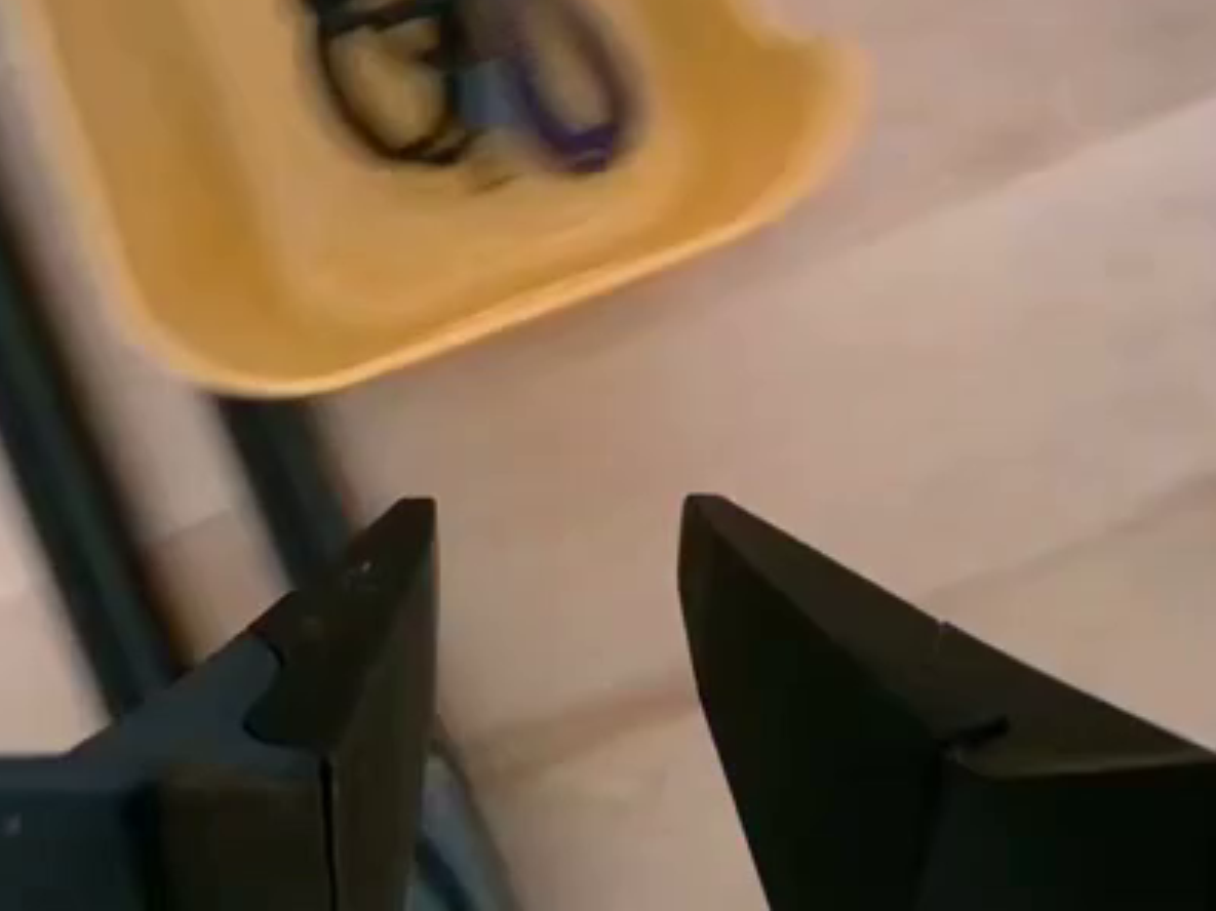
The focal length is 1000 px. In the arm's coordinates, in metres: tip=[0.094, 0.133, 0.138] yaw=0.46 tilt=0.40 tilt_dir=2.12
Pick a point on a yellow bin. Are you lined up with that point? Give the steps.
Yellow bin: pixel (303, 266)
Going straight down, the gripper lands at: (535, 469)
Gap right in the image ≈ -0.061 m
Gap up in the image ≈ 0.054 m
Image right, in the arm's axes = (cos(yaw), sin(yaw)) = (cos(0.46), sin(0.46)) = (0.896, 0.444)
Image up, in the arm's axes = (-sin(yaw), cos(yaw)) = (-0.444, 0.896)
Move = gap right × image right + gap up × image up = -0.061 × (0.896, 0.444) + 0.054 × (-0.444, 0.896) = (-0.079, 0.021) m
New position = tip + move = (0.094, 0.133) + (-0.079, 0.021) = (0.015, 0.154) m
Length of the move = √((-0.079)² + 0.021²) = 0.082 m
Lined up (within 0.02 m)? 0.082 ≥ 0.02, so no
